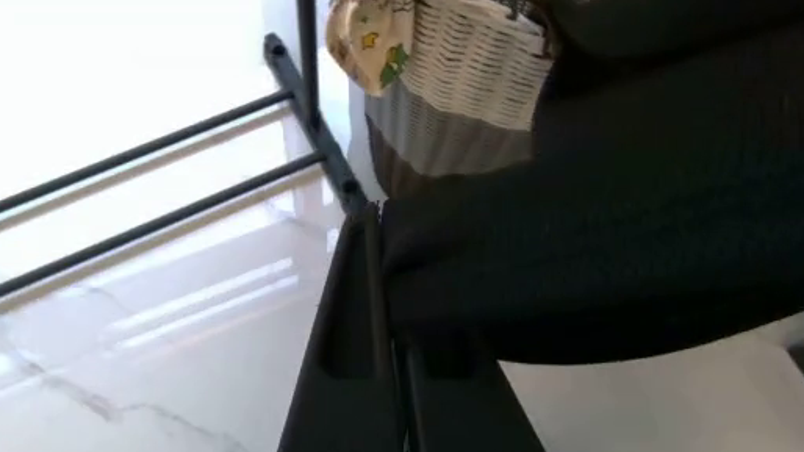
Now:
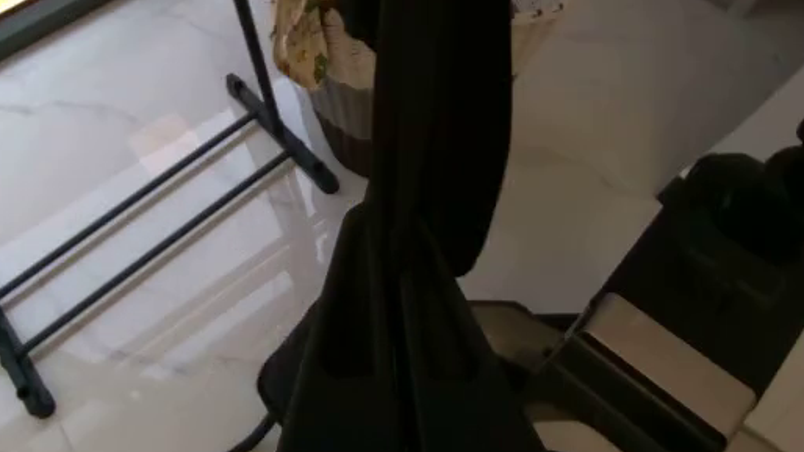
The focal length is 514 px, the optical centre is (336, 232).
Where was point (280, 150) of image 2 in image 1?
[309, 150]
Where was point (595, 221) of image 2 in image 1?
[707, 357]
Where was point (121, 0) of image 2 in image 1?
out of view
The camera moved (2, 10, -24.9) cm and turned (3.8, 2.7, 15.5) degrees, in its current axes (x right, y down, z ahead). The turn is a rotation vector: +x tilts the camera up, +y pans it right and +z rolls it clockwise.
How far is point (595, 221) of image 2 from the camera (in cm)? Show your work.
Same point in image 1: (707, 357)
Lens distortion: small
Corrected for the turn = (707, 357) rotated by (-3.8, -2.7, -15.5) degrees = (699, 289)
Disparity in x = 699 − 595 = 104 px
Pixels from centre = 699 − 336 = 363 px
Depth = (focal length × move right − pixels from centre × move ahead) ÷ disparity = (514 × 2 − 363 × (-24.9)) ÷ 104 = (1028 − (-9038.7)) ÷ 104 = 10066.7 ÷ 104 = 96.8 cm
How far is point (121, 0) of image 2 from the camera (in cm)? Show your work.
Same point in image 1: out of view, so can't triangulate
Depth ≈ 109.9 cm
